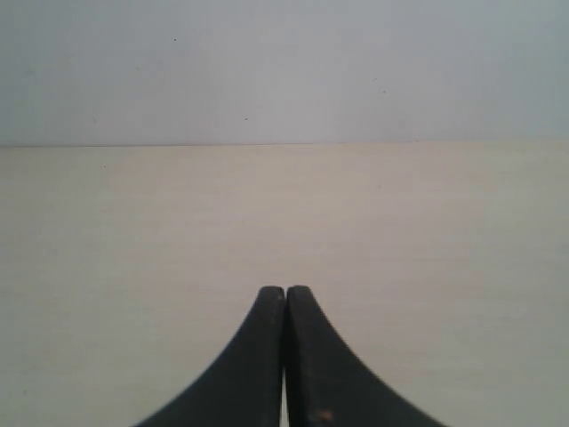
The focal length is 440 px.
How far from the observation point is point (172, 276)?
43.4 cm

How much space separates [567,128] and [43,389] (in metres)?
0.714

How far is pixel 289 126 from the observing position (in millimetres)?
682

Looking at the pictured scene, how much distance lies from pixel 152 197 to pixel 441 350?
0.387 metres

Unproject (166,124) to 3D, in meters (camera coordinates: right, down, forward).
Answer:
(-0.184, -0.112, 0.696)

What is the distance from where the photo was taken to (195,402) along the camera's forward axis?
66 millimetres

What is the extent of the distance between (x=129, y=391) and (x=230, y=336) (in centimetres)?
8.4

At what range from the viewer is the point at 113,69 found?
65.3cm

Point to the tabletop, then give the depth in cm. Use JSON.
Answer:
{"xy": [427, 250], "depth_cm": 45.0}

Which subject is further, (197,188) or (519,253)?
(197,188)

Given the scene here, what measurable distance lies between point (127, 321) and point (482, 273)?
327 millimetres

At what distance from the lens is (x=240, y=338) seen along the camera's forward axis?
88 millimetres

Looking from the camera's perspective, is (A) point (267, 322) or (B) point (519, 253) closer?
(A) point (267, 322)

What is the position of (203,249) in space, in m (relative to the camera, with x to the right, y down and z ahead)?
(-0.085, 0.057, 0.468)

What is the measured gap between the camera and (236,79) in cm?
64.5

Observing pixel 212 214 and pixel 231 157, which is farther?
pixel 231 157

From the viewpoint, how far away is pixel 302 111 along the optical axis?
665 mm

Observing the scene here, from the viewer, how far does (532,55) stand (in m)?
0.589
